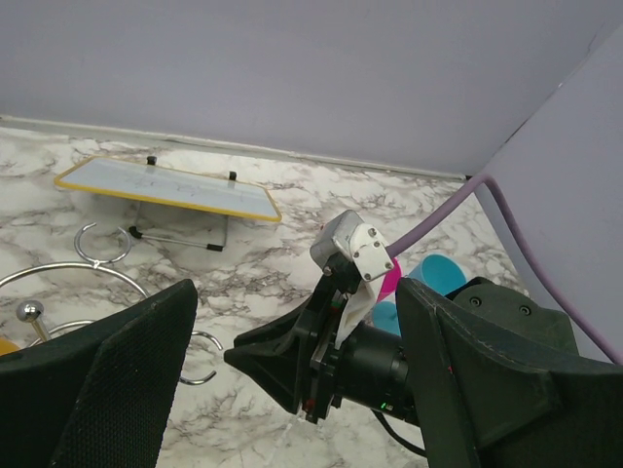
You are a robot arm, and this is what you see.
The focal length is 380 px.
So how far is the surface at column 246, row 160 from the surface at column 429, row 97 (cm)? About 42.4 centimetres
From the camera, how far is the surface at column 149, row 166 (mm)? About 680 millimetres
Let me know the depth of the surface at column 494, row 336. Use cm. About 8.6 centimetres
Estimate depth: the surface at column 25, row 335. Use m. About 0.482 metres
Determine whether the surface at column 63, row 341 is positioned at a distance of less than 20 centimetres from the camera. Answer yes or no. Yes
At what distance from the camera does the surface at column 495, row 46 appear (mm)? About 759 millimetres
